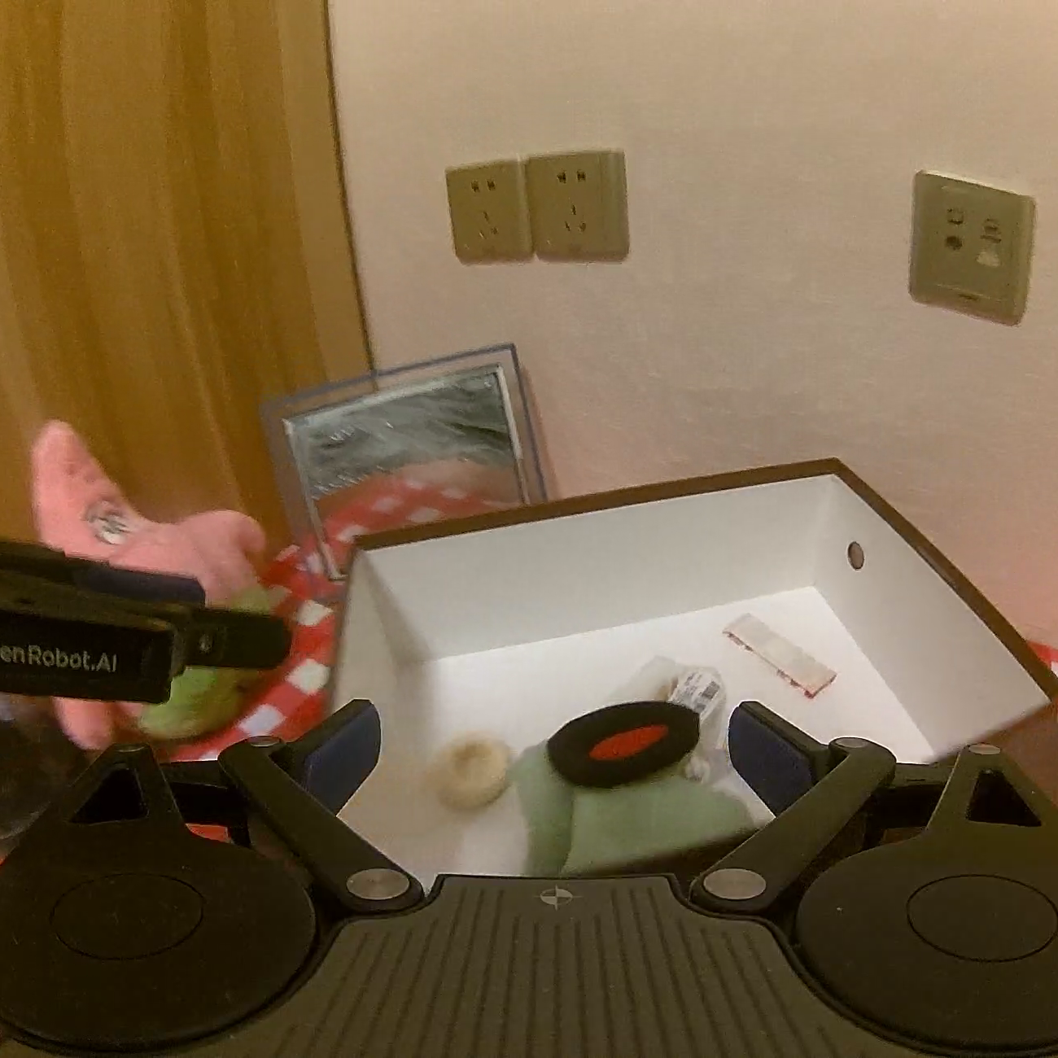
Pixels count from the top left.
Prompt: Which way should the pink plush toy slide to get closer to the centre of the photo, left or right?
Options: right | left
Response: right

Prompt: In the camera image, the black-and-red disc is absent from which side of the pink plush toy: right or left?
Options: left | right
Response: left

